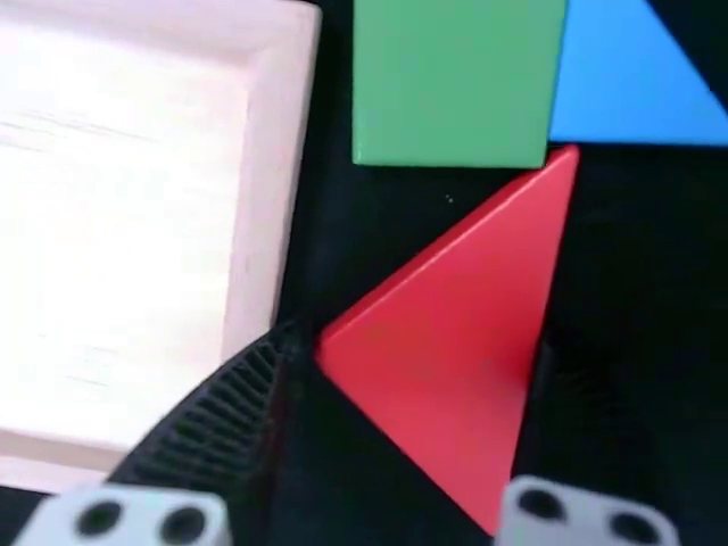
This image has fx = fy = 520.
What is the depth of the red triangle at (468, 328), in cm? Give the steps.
Real size ~ 4.0 cm
Edges: (357, 304), (535, 343)
Size in the image = sqrt((535 - 357)**2 + (343 - 304)**2) = 182 px
Depth = focal length * real size / size in the image = 520 * 4.0 / 182 = 11.4 cm
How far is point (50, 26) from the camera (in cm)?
10.1
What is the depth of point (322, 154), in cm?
10.9
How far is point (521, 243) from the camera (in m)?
0.11
